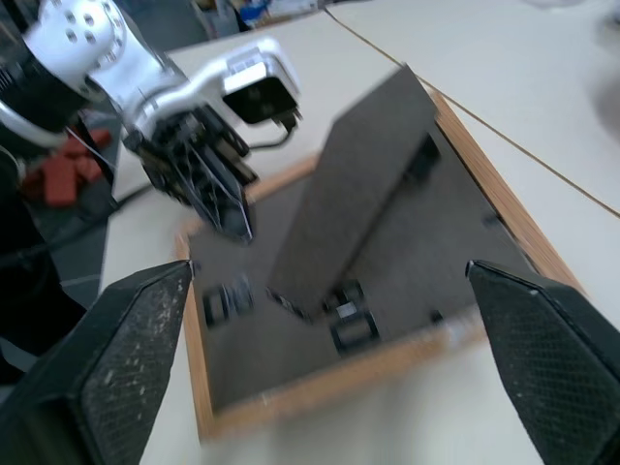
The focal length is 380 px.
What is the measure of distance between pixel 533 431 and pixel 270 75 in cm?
20.1

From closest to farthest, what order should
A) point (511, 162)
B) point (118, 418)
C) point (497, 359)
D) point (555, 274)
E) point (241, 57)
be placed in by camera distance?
point (118, 418) → point (497, 359) → point (555, 274) → point (241, 57) → point (511, 162)

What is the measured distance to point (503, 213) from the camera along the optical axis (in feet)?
0.538

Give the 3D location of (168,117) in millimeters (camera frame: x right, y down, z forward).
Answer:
(-83, -70, 232)

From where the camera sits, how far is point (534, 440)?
0.075 metres

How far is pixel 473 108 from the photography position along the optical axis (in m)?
0.362

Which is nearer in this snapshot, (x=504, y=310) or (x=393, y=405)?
(x=504, y=310)

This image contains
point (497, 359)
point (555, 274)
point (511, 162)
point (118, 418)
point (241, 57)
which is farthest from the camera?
point (511, 162)

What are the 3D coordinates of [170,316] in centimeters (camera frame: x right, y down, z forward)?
(-3.0, 1.9, 8.6)

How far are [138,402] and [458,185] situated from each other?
160 millimetres

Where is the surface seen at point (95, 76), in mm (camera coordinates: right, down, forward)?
(-138, -103, 249)

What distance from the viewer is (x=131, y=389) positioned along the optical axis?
6.6 centimetres

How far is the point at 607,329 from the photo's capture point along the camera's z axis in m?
0.063

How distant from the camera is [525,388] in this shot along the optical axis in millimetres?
76

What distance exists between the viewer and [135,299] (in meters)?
0.070

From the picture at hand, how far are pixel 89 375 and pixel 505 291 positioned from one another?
0.081 meters

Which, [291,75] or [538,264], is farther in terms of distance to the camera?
[291,75]

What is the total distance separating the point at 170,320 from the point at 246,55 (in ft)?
0.598

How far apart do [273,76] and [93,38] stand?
4.76 inches

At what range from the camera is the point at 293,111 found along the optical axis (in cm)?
24.3

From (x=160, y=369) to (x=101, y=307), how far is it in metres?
0.020

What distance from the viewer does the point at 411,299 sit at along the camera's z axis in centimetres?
16.2

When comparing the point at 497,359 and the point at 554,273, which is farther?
the point at 554,273
